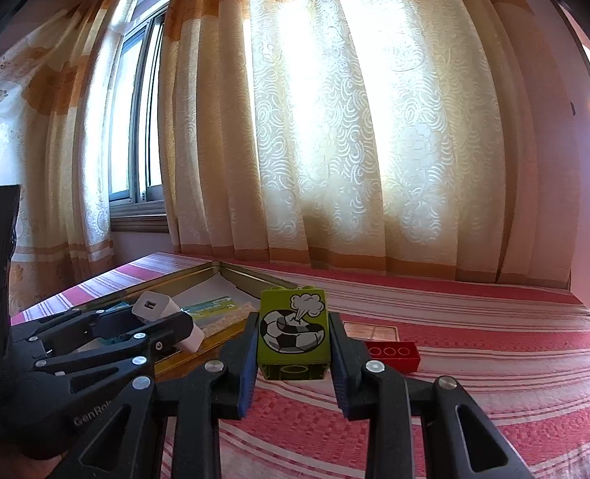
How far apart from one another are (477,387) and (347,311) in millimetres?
219

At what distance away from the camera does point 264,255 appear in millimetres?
562

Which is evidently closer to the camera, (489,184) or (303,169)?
(489,184)

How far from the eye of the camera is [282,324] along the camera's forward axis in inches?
4.01

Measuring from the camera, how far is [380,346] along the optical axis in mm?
233

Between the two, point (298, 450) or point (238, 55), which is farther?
point (238, 55)

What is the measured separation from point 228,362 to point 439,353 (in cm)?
26.4

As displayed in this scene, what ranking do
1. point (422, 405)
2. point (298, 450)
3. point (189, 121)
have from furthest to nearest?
point (189, 121), point (298, 450), point (422, 405)

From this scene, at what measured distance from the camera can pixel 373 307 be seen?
0.354 meters

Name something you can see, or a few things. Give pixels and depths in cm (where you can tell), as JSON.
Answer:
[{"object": "red block", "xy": [393, 354], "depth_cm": 21.4}, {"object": "brown box", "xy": [371, 330], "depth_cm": 26.7}, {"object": "red striped cloth", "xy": [489, 380]}]

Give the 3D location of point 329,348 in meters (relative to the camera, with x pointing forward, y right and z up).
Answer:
(0.093, 0.014, -0.045)

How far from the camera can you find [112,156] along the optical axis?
34.03 inches

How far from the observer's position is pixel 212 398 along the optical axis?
0.061m

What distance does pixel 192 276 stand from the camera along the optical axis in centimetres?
39.2

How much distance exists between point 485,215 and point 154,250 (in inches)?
37.56

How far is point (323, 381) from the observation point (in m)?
0.210

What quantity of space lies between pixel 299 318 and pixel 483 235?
0.466m

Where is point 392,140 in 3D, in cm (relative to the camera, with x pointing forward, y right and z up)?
(41.5, 18.4, 19.0)
